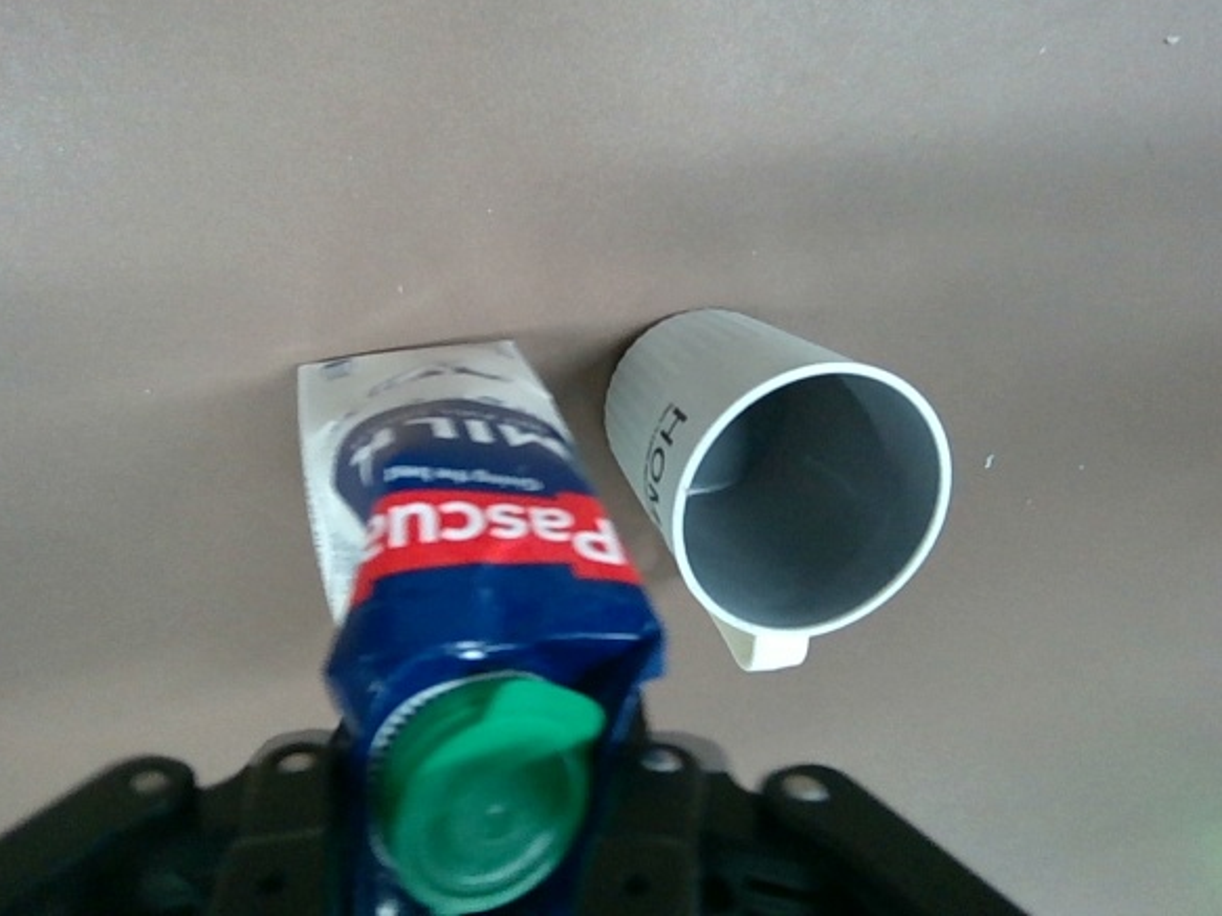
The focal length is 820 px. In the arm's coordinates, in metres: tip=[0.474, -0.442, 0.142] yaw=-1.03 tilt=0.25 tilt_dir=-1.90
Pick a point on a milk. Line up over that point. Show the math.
Milk: pixel (466, 539)
Spot straight below the gripper: (463, 479)
Gap right in the picture ≈ -0.006 m
Gap up in the picture ≈ 0.049 m (measured parallel to the ground, though from here the point appears below the landing spot)
Picture right, in the arm's axes = (cos(yaw), sin(yaw)) = (cos(-1.03), sin(-1.03)) = (0.515, -0.857)
Picture up, in the arm's axes = (-sin(yaw), cos(yaw)) = (0.857, 0.515)
Move = gap right × picture right + gap up × picture up = -0.006 × (0.515, -0.857) + 0.049 × (0.857, 0.515) = (0.039, 0.030) m
Goal = tip + move = (0.474, -0.442) + (0.039, 0.030) = (0.513, -0.412) m
Distance to move = √(0.039² + 0.030²) = 0.049 m
Lined up to begin with (within 0.02 m)? 0.049 ≥ 0.02, so no
